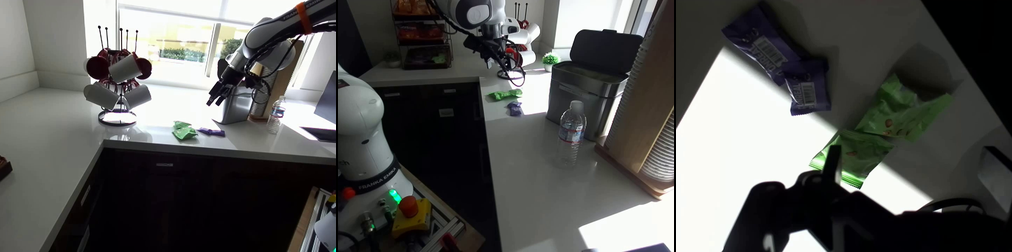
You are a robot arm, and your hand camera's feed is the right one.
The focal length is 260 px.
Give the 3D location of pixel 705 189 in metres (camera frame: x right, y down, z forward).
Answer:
(-0.200, 0.092, 0.389)

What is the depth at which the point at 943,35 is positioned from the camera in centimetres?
27.5

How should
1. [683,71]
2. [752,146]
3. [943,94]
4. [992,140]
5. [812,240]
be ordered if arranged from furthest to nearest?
[812,240] → [992,140] → [752,146] → [943,94] → [683,71]

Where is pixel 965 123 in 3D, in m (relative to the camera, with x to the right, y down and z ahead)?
(0.177, -0.004, 0.362)

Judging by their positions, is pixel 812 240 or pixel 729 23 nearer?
pixel 729 23

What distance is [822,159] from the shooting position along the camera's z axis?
0.37 m

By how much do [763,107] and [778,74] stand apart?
5.5 cm

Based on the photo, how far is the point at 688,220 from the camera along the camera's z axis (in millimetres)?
431

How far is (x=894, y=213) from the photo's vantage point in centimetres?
49.2

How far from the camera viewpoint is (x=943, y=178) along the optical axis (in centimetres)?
44.1

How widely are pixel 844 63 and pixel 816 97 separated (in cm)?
4.9

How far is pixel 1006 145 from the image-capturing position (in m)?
0.40

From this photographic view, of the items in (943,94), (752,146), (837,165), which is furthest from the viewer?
(752,146)

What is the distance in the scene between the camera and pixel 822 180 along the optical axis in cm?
11.5

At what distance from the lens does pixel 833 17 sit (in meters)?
0.25

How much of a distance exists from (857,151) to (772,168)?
127 millimetres

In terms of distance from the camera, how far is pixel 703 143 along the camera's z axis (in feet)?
1.10

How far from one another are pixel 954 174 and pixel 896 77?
24.9 centimetres

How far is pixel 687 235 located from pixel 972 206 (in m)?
0.52

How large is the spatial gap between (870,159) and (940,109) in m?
0.12

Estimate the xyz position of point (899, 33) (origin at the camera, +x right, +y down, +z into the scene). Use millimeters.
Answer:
(58, -97, 266)

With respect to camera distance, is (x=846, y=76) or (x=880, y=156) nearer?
(x=846, y=76)
